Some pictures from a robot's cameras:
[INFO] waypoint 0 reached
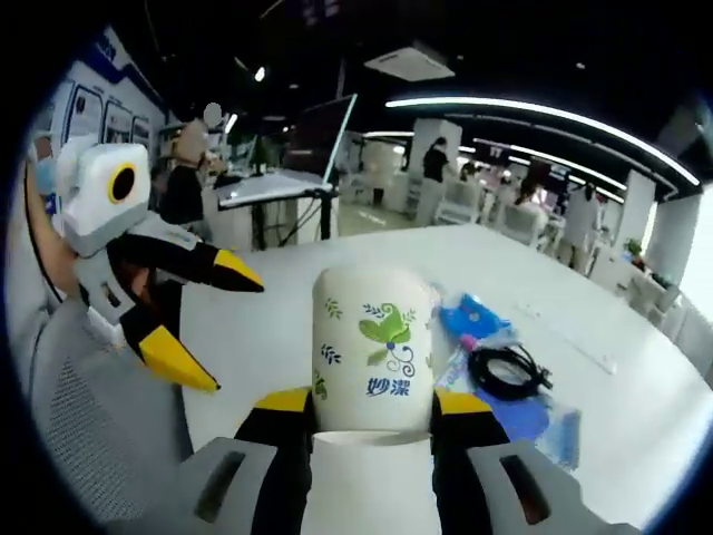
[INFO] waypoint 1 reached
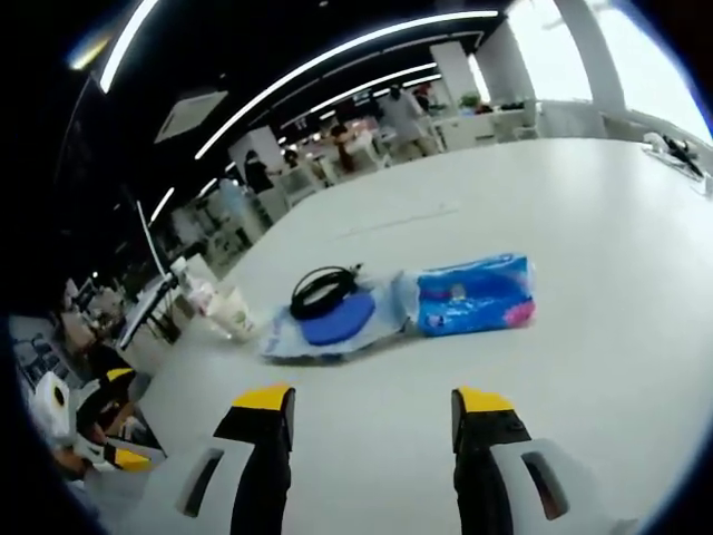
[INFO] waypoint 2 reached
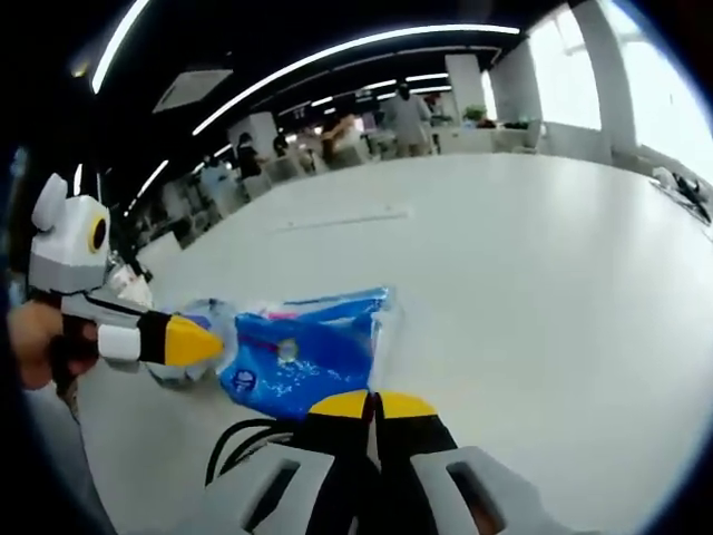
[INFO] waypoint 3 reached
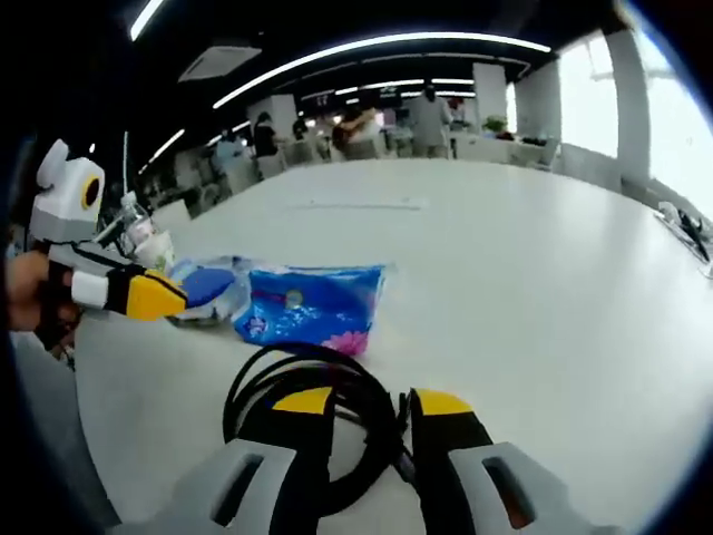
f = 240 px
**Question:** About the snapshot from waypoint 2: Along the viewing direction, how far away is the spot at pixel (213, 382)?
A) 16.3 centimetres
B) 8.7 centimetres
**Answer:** A

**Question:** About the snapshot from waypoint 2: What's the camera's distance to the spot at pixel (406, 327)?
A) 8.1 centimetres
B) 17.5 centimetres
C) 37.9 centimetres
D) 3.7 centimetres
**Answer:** B

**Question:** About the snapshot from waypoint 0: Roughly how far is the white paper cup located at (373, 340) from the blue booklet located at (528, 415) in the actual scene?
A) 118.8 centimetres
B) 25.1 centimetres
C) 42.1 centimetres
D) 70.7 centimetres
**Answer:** B

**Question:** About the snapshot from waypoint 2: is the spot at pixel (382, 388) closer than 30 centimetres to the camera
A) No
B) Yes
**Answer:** B

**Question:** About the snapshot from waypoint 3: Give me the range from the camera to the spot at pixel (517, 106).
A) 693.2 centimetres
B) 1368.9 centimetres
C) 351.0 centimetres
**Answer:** C

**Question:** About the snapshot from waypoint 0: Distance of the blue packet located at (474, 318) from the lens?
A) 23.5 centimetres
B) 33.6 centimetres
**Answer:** B

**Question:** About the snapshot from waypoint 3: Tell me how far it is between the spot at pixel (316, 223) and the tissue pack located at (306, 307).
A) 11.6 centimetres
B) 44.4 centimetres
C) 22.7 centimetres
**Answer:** C

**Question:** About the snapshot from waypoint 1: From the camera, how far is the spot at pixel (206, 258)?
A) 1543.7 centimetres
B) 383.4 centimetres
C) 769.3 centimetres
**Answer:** B

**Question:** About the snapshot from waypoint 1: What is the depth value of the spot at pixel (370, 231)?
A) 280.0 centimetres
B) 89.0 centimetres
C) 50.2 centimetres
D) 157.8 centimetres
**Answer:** C

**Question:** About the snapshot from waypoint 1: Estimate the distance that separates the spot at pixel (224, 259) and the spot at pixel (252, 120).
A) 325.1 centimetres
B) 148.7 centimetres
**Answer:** A

